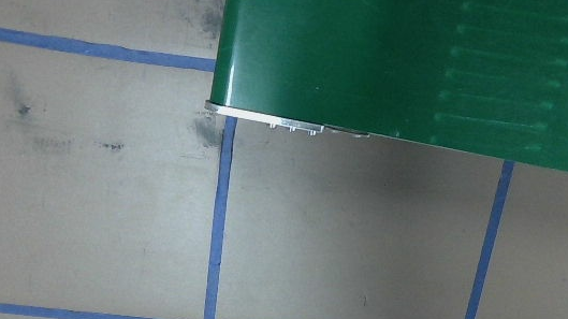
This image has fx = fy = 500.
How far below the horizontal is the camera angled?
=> 76°
